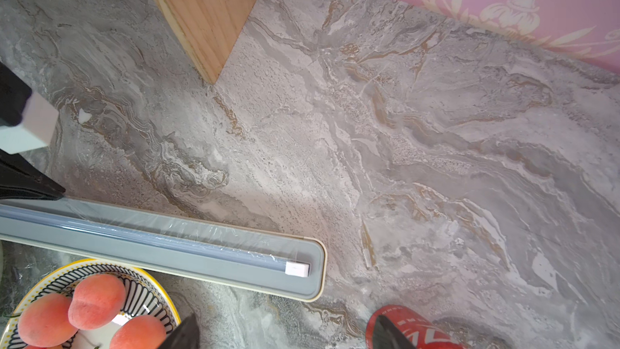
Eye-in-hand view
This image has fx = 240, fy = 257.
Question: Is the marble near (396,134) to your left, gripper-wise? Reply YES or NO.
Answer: NO.

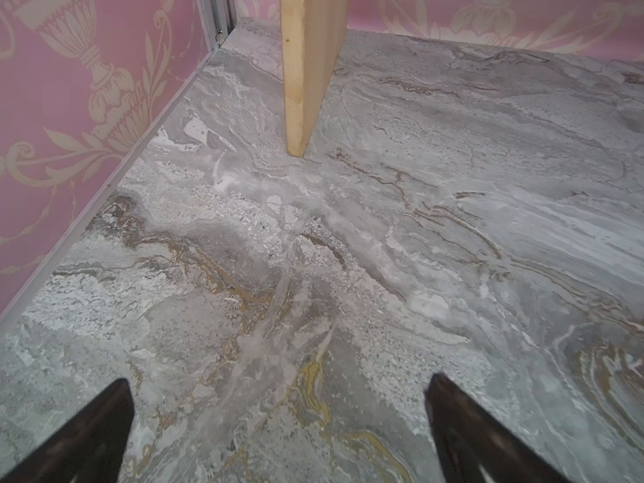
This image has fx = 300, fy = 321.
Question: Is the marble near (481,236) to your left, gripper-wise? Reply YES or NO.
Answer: NO.

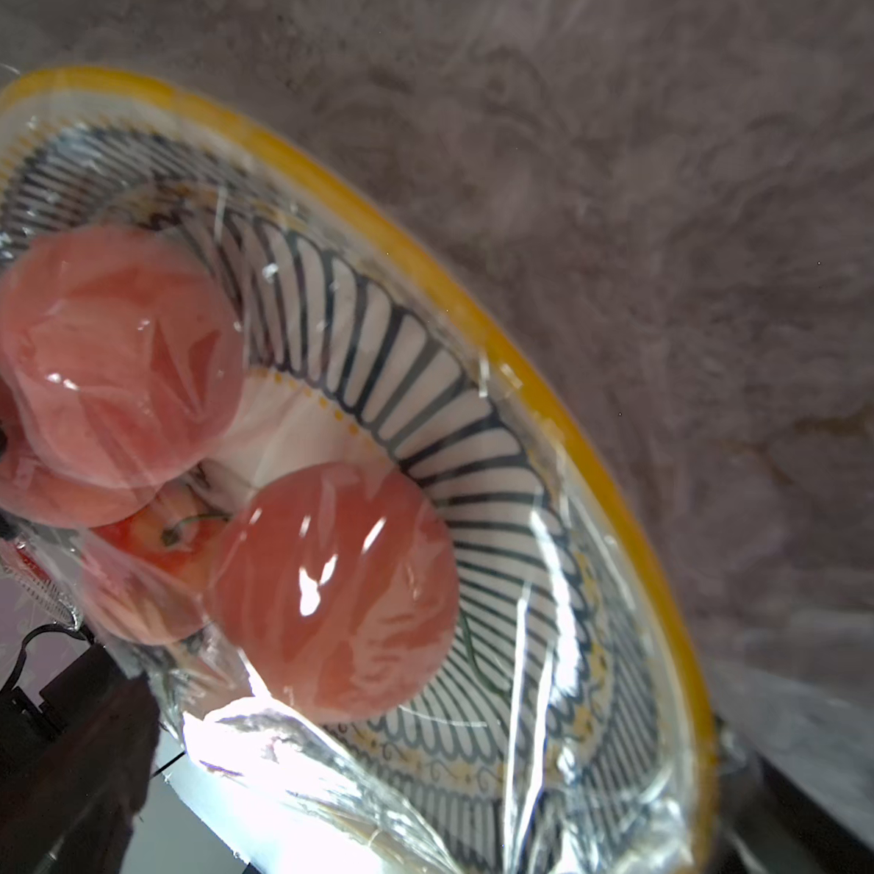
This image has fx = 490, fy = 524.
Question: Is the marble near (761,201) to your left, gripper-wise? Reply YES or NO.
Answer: NO.

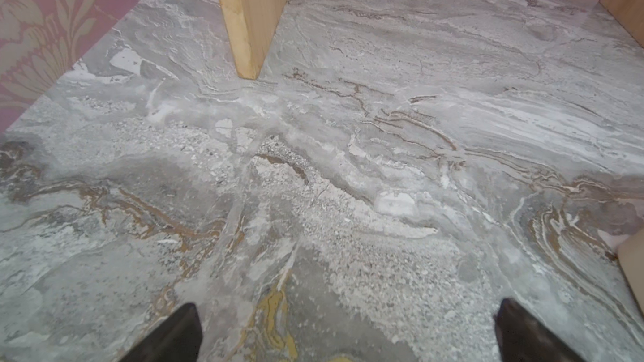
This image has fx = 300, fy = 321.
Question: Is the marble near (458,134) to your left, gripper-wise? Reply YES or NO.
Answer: NO.

